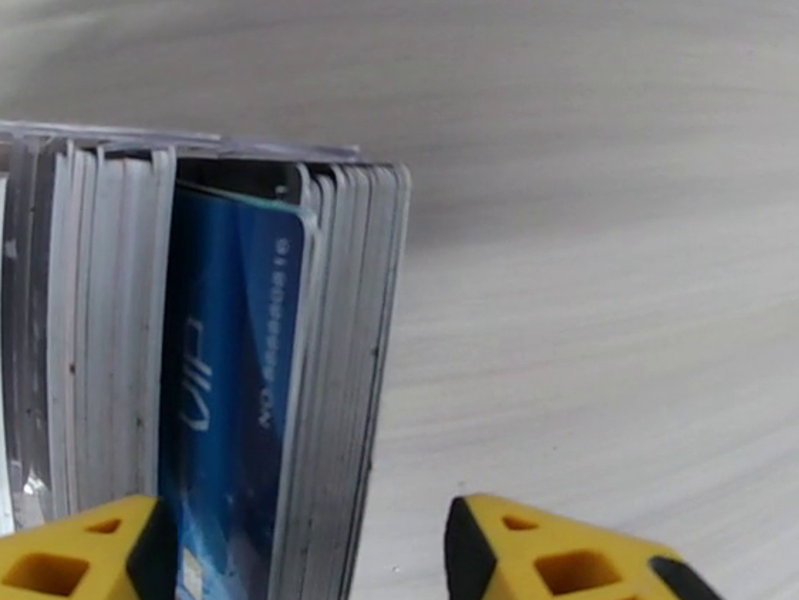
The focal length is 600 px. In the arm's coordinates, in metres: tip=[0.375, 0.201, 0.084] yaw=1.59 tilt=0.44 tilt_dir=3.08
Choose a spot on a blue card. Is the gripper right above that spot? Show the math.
Blue card: pixel (235, 388)
Going straight down, the gripper lands at: (335, 528)
Offset right in the picture ~ -0.015 m
Offset up in the picture ~ 0.024 m
Picture right, in the arm's axes = (cos(yaw), sin(yaw)) = (cos(1.59), sin(1.59)) = (-0.019, 1.000)
Picture up, in the arm's axes = (-sin(yaw), cos(yaw)) = (-1.000, -0.019)
Move = offset right * picture right + offset up * picture up = -0.015 * (-0.019, 1.000) + 0.024 * (-1.000, -0.019) = (-0.024, -0.015) m
Target = tip + move = (0.375, 0.201) + (-0.024, -0.015) = (0.351, 0.186) m
Distance to move = sqrt((-0.024)**2 + (-0.015)**2) = 0.028 m
Lined up (within 0.02 m)? 0.028 >= 0.02, so no
